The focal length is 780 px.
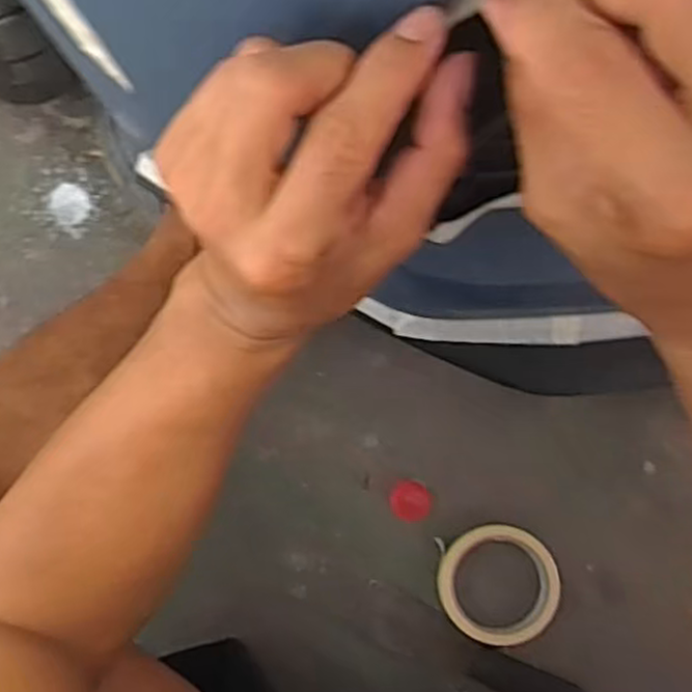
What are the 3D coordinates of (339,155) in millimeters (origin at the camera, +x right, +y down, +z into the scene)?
(-2, -55, 230)

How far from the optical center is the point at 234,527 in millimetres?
679

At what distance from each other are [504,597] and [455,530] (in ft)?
0.228

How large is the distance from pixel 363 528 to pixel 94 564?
1.269 ft

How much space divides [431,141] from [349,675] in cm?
53.0

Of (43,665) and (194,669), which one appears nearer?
(43,665)

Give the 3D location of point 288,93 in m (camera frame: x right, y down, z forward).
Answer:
(-0.016, -0.071, 0.225)

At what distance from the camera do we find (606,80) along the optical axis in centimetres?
20.2

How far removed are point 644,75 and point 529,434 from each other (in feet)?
1.739

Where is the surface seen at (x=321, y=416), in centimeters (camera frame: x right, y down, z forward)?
(-2.3, 6.5, 70.6)

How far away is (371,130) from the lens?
0.753ft

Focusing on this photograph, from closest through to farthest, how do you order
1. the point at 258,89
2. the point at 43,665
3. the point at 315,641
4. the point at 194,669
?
the point at 258,89, the point at 43,665, the point at 194,669, the point at 315,641

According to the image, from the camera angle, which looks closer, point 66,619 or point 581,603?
point 66,619

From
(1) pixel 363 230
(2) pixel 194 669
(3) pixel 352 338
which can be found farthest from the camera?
(3) pixel 352 338

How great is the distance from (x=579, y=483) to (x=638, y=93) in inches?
21.27

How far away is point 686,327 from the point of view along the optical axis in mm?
261

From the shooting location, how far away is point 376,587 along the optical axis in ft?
2.203

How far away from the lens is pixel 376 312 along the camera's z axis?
0.524 meters

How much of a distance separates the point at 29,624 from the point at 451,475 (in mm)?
451

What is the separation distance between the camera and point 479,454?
70.5 centimetres

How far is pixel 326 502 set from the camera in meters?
0.687

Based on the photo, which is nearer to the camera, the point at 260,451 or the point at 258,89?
the point at 258,89

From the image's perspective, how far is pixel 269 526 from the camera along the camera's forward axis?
2.230ft
